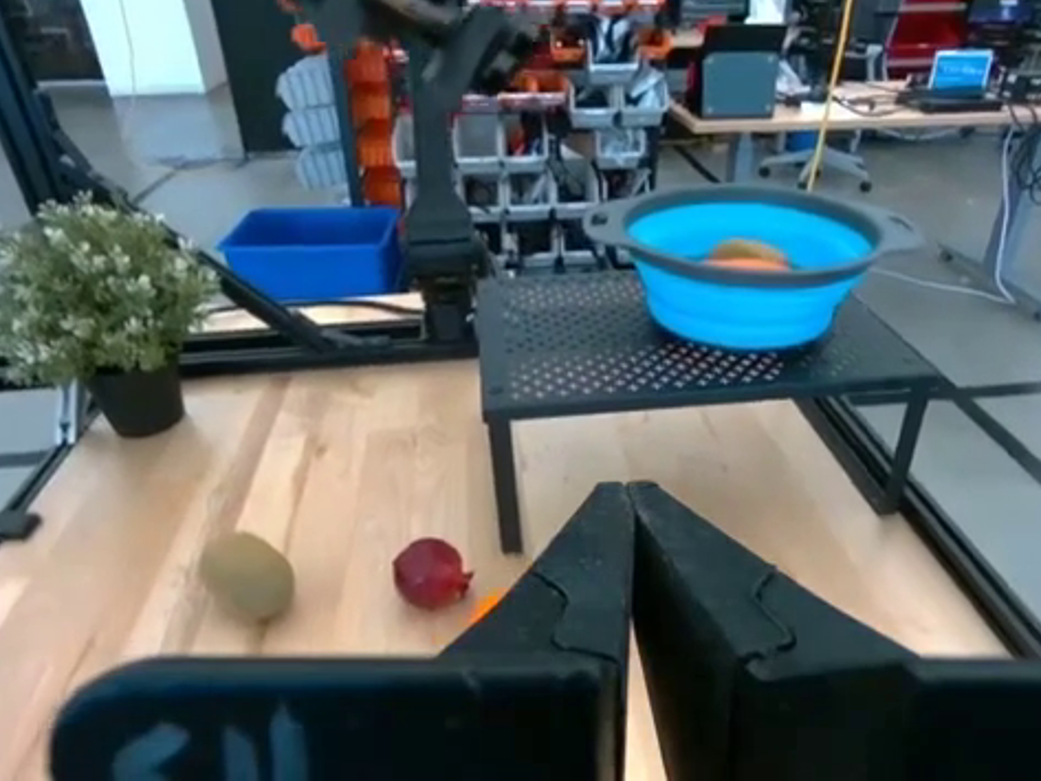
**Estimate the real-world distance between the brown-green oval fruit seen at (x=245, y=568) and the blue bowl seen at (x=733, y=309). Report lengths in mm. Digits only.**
373

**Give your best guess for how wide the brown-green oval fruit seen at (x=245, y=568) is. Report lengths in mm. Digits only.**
67

